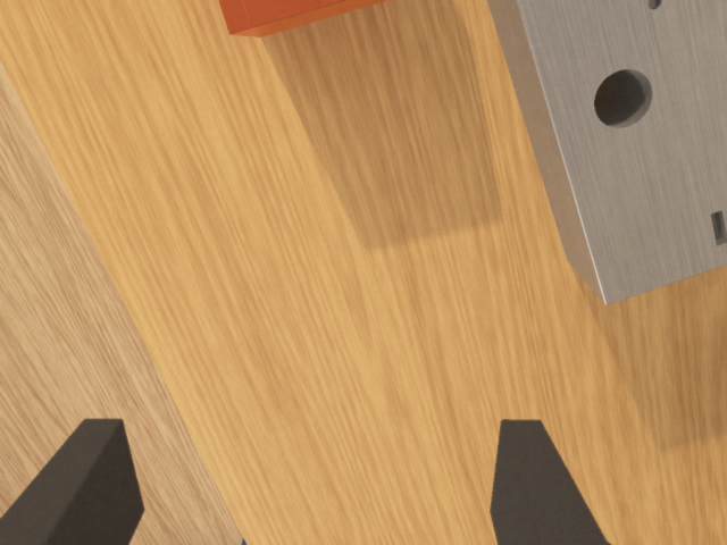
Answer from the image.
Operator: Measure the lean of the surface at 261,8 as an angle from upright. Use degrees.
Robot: 90
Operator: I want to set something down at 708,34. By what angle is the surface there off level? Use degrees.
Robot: 0
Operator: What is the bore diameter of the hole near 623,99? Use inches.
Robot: 0.8
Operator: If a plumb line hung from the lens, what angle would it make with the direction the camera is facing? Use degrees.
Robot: 22
